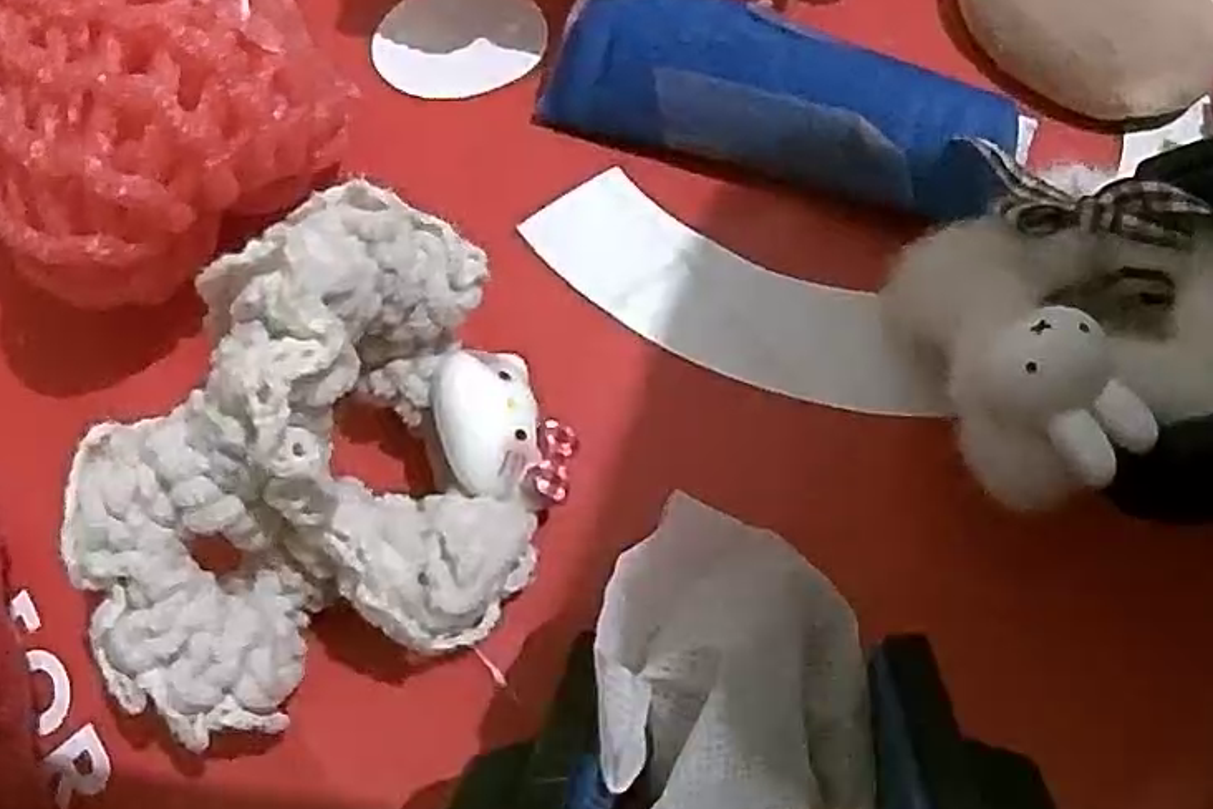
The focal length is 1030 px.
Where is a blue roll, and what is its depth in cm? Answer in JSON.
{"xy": [769, 105], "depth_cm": 15.1}
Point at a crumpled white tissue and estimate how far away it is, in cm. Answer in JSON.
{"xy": [728, 743], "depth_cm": 9.9}
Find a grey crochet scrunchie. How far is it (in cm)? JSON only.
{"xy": [289, 445], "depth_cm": 10.0}
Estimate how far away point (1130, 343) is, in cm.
13.4
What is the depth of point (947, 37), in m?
0.18
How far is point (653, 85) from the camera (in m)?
0.15
